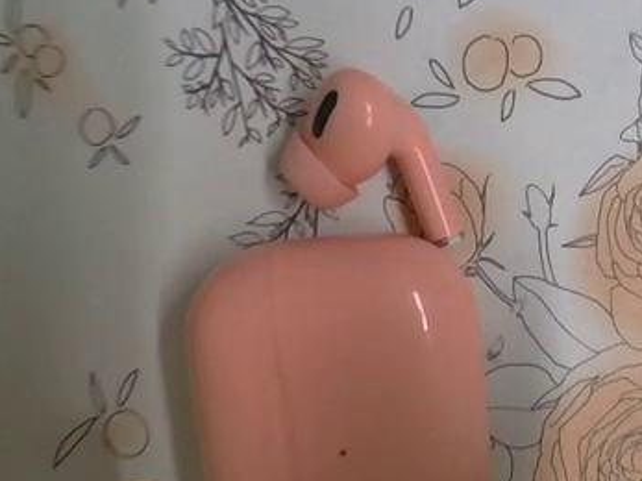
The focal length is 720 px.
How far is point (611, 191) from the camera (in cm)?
12.1
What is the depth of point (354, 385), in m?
0.10
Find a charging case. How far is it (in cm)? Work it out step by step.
Location: (343, 415)
Opposite edges: (200, 439), (485, 412)
Span in pixels = √((485 - 200)² + (439 - 412)²) = 286 px
Actual span ≈ 4.3 cm
Depth = focal length × actual span / span in pixels = 720 × 4.3 / 286 = 10.8 cm
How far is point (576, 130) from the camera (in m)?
0.12
